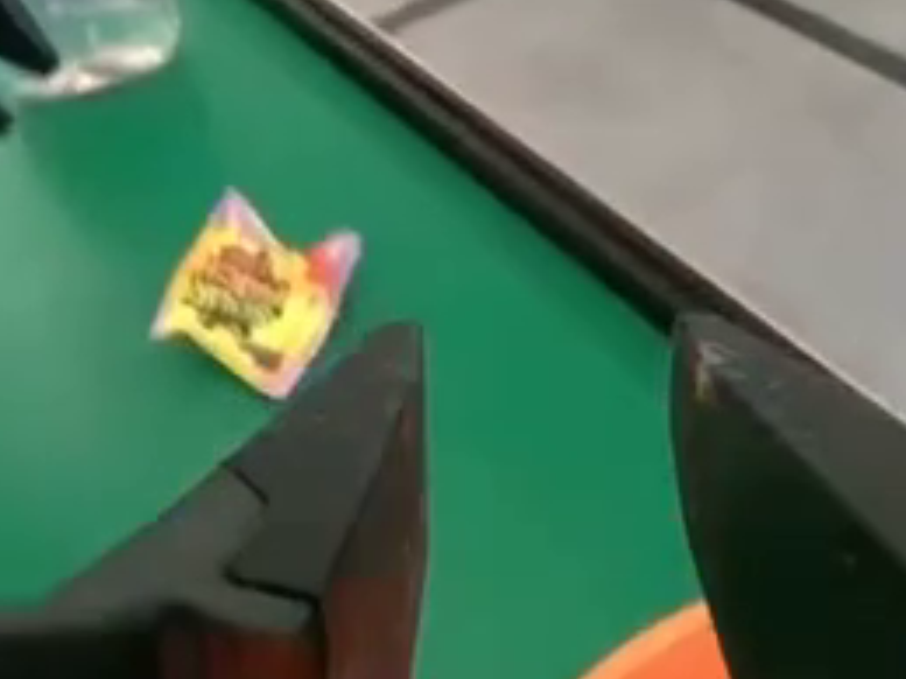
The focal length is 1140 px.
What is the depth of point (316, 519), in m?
0.067
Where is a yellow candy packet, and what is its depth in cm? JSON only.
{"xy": [253, 292], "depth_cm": 44.9}
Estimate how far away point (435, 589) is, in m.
0.366
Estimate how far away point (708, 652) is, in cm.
21.1
